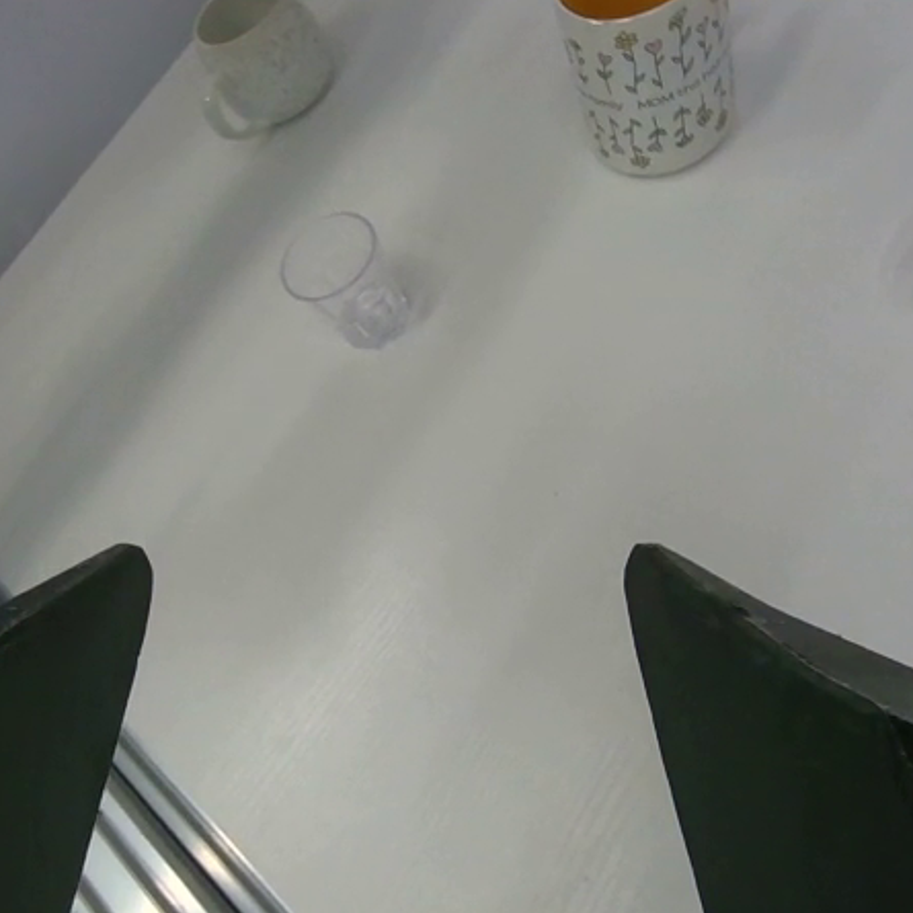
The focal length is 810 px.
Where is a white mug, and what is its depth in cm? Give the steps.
Position in the image: (263, 50)
Endpoints: (210, 73), (317, 26)
Size in the image = √((317 − 210)² + (73 − 26)²) = 117 px
True size ≈ 9.1 cm
Depth = focal length × true size / size in the image = 810 × 9.1 / 117 = 63.0 cm
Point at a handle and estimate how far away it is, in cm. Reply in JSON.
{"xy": [222, 115], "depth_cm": 63.9}
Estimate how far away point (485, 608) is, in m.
0.423
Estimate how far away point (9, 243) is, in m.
0.792
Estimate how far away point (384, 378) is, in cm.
51.1
